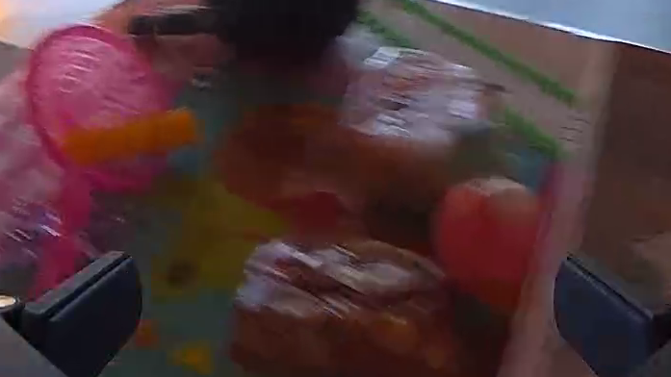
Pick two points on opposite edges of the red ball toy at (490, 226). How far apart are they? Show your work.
Actual size ≈ 4.2 cm
Endpoints: (461, 292), (511, 180)
Size in the image = √((511 - 461)² + (292 - 180)²) = 123 px
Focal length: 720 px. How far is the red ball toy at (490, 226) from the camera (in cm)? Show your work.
Depth = focal length · actual size / size in the image = 720 · 4.2 / 123 = 24.6 cm
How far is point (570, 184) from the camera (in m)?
0.23
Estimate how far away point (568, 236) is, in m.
0.21
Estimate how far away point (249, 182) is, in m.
0.32
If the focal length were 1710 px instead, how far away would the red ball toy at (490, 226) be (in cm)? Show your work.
Depth = focal length · actual size / size in the image = 1710 · 4.2 / 123 = 58.4 cm
